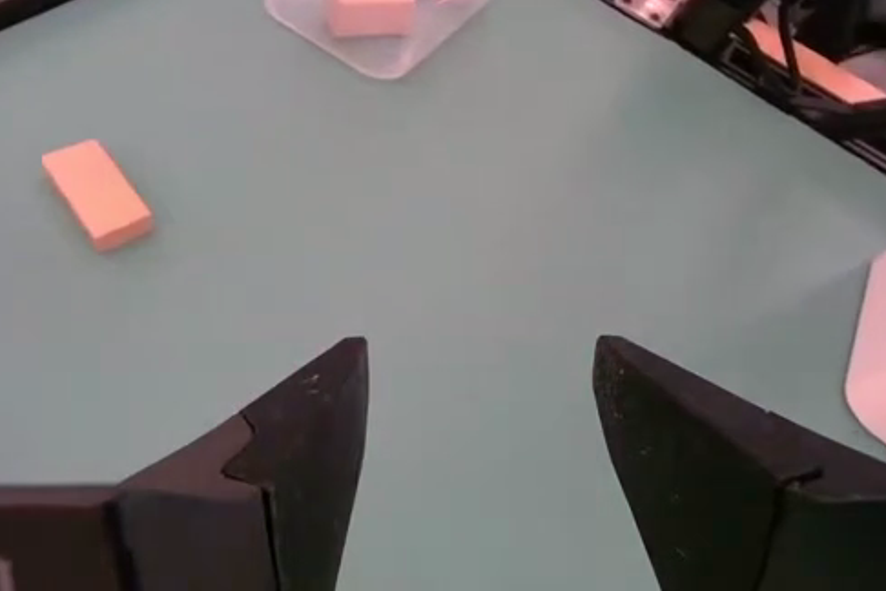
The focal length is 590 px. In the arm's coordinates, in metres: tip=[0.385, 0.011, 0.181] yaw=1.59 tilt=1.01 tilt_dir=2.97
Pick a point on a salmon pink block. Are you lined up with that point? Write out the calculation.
Salmon pink block: pixel (112, 210)
Going straight down, the gripper lands at: (327, 559)
Offset right in the image ~ -0.128 m
Offset up in the image ~ 0.154 m
Image right, in the arm's axes = (cos(yaw), sin(yaw)) = (cos(1.59), sin(1.59)) = (-0.019, 1.000)
Image up, in the arm's axes = (-sin(yaw), cos(yaw)) = (-1.000, -0.019)
Move = offset right * image right + offset up * image up = -0.128 * (-0.019, 1.000) + 0.154 * (-1.000, -0.019) = (-0.152, -0.131) m
Goal = tip + move = (0.385, 0.011) + (-0.152, -0.131) = (0.233, -0.120) m
Distance to move = sqrt((-0.152)**2 + (-0.131)**2) = 0.201 m
Lined up (within 0.02 m)? 0.201 >= 0.02, so no
